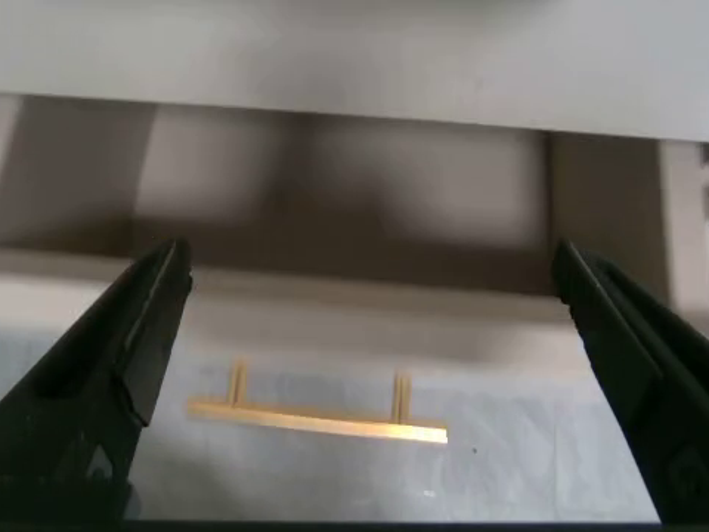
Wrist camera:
**Question:** How much farther from the camera is the point at (476, 463) than the point at (522, 268)?
**Answer:** 26.4 cm.

**Question:** Farther one, the point at (368, 498) or the point at (517, 220)?
**Answer:** The point at (368, 498).

**Question:** what is distance of the point at (175, 504) to the camera
**Answer:** 65.3 cm.

**Question:** How far away does the point at (421, 231) sit from the point where this was shot?
**Answer:** 39.9 cm.

**Question:** camera to the point at (294, 494) distance pls
**Answer:** 65.1 cm.

**Question:** Checking: how far is the point at (175, 504) from the point at (522, 268)?
**Answer:** 57.0 cm.

